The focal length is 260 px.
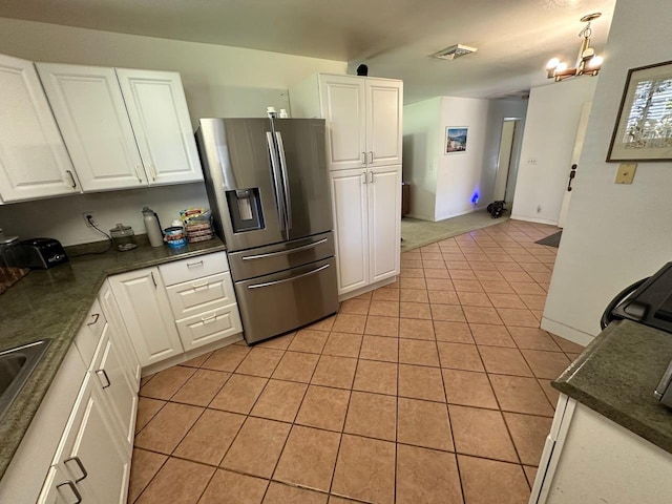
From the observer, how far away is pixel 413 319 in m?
2.42

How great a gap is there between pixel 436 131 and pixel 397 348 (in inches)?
174

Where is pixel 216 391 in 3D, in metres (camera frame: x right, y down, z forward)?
(-0.81, 0.95, 1.80)

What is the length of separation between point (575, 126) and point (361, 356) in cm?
502

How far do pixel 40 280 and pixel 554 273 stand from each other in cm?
343

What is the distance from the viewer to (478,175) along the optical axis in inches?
232

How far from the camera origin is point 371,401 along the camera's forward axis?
1647 millimetres

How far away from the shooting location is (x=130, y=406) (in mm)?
1513

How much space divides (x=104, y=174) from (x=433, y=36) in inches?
107

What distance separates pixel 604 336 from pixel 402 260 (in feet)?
9.53

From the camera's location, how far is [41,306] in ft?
4.09

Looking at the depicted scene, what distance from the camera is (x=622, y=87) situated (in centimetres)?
152

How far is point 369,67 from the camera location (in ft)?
9.87

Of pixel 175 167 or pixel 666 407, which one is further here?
pixel 175 167

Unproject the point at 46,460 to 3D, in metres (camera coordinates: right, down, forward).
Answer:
(-0.79, 0.57, 0.73)

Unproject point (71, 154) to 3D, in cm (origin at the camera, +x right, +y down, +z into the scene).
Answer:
(-164, -60, 164)

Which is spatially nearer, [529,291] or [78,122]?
[78,122]

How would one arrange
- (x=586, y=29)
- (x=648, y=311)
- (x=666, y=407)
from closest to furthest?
(x=666, y=407) < (x=648, y=311) < (x=586, y=29)

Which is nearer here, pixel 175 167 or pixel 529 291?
pixel 175 167

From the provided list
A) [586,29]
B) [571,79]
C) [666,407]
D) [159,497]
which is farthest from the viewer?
[571,79]

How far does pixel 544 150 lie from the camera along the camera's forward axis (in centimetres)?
458

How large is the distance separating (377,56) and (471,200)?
4398 millimetres

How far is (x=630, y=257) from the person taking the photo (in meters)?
1.65
